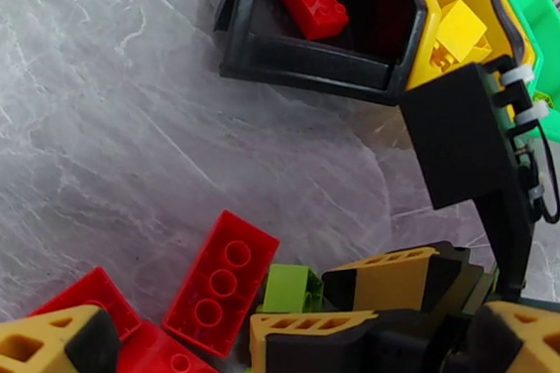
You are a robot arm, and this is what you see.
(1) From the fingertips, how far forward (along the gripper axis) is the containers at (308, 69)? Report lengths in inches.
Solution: 6.8 inches
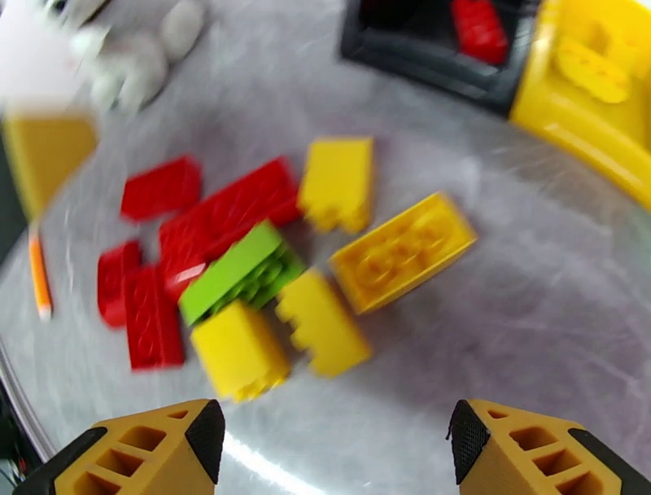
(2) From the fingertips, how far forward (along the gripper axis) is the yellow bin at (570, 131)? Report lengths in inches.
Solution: 3.9 inches
